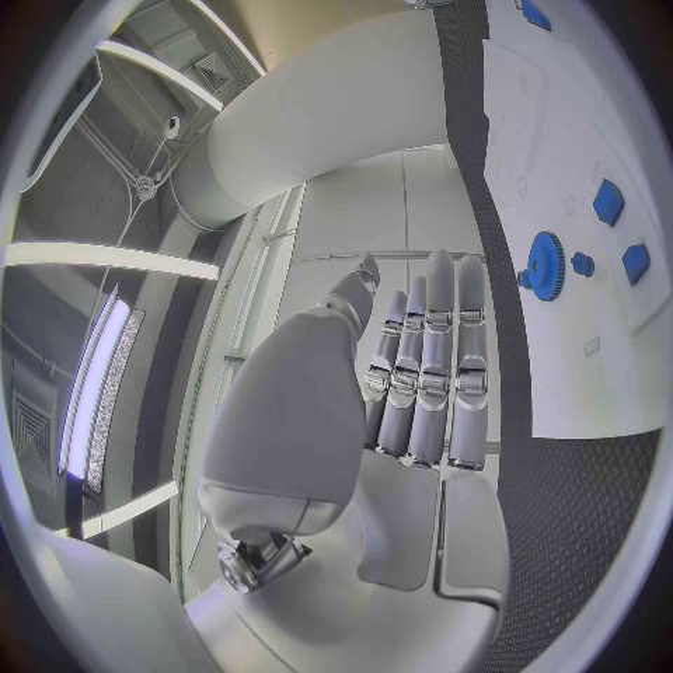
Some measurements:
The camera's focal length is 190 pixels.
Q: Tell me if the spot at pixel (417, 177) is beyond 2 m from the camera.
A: no
